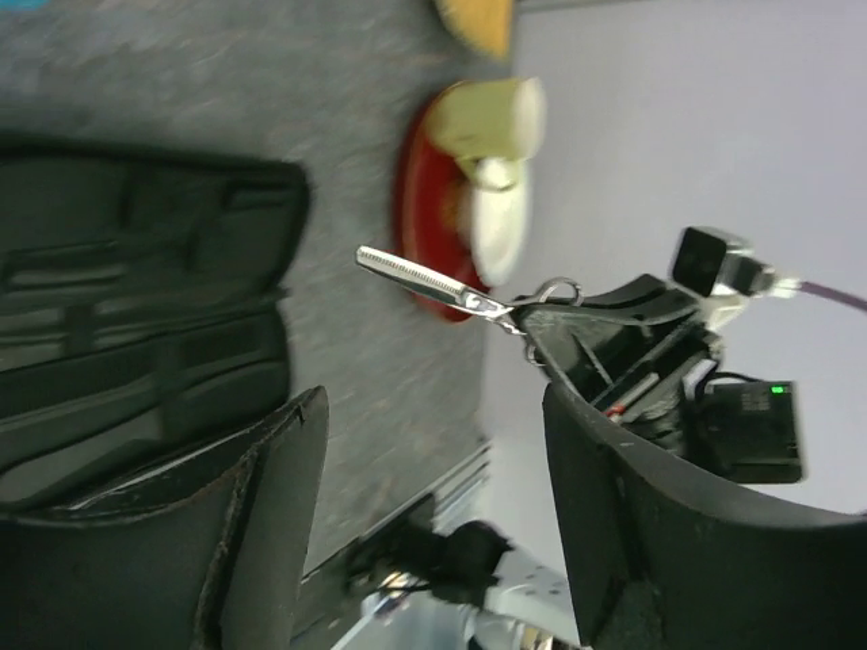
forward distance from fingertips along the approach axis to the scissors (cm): 10
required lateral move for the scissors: left
